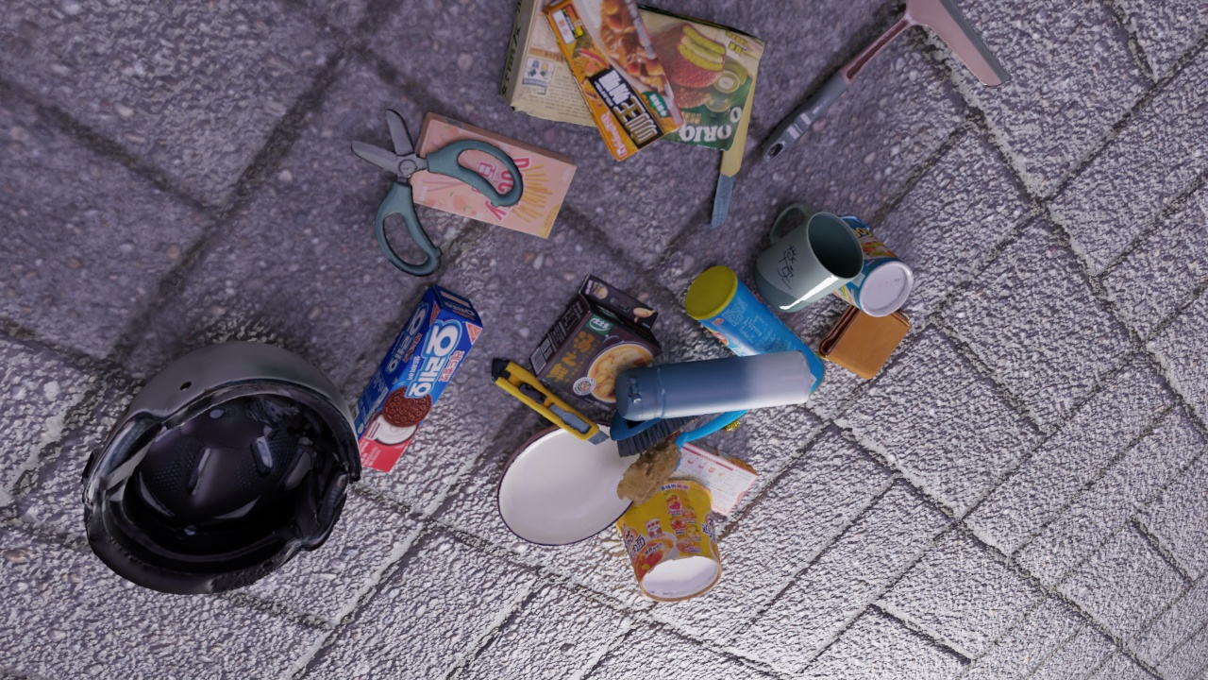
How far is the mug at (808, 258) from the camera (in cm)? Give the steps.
Opposite edges: (754, 262), (864, 262)
Real span across the line of sight: about 12.6 cm
Span in the image = 864 - 754 = 110 px
Focal length: about 870 px
Distance = focal length * real span / span in the image = 870 * 12.6 / 110 = 99.7 cm
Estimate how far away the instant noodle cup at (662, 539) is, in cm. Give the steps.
Opposite edges: (671, 478), (671, 601)
Real span across the line of sight: about 16.1 cm
Span in the image = 601 - 478 = 123 px
Distance = focal length * real span / span in the image = 870 * 16.1 / 123 = 113.9 cm
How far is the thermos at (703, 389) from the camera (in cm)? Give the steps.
Opposite edges: (615, 396), (814, 375)
Real span across the line of sight: about 23.0 cm
Span in the image = sqrt((814 - 615)^2 + (396 - 375)^2) = 200 px
Distance = focal length * real span / span in the image = 870 * 23.0 / 200 = 100.0 cm
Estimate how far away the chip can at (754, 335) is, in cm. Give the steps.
Opposite edges: (698, 275), (813, 390)
Real span across the line of sight: about 19.9 cm
Span in the image = sqrt((813 - 698)^2 + (390 - 275)^2) = 163 px
Distance = focal length * real span / span in the image = 870 * 19.9 / 163 = 106.2 cm
